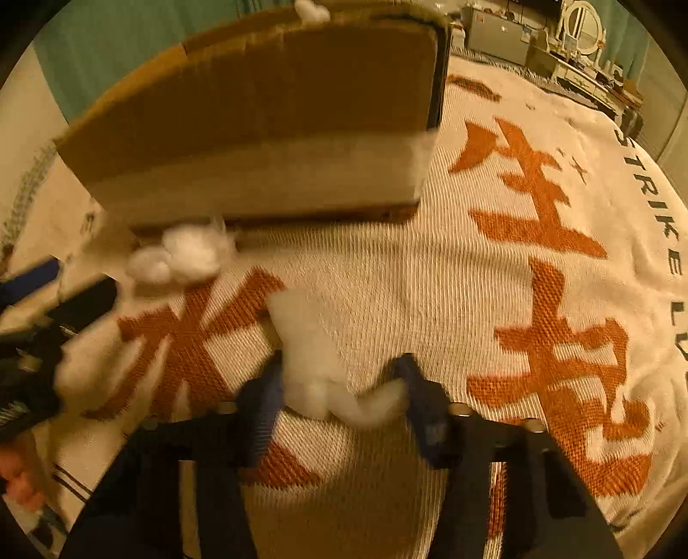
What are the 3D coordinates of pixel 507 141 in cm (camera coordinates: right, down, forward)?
(15.3, -13.1, 19.0)

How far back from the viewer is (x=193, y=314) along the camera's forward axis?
0.139 m

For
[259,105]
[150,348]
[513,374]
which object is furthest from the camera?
[150,348]

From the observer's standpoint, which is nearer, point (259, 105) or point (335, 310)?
point (259, 105)

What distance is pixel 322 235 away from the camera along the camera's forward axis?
14.9 centimetres

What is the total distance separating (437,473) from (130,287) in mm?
224

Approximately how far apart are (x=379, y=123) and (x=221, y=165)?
69mm

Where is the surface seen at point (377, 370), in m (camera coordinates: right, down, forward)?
(0.015, 0.041, 0.114)

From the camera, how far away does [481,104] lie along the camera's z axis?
214mm

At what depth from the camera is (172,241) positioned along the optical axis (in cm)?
13.2

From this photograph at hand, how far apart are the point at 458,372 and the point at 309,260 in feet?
0.317

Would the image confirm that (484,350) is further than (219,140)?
Yes

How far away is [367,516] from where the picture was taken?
2.94 inches

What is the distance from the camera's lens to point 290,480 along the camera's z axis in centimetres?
8.7

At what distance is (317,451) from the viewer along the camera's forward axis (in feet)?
0.310

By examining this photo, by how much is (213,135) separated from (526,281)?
17.2 cm

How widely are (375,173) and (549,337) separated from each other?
132mm

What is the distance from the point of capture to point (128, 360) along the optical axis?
0.422ft

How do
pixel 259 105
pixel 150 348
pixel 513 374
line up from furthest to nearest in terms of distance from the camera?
pixel 150 348 > pixel 513 374 > pixel 259 105

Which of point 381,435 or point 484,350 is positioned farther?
point 484,350

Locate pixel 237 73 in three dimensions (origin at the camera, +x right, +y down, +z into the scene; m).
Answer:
(-0.036, -0.070, 0.065)

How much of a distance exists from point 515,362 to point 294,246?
13.8cm

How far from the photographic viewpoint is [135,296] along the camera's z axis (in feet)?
0.493
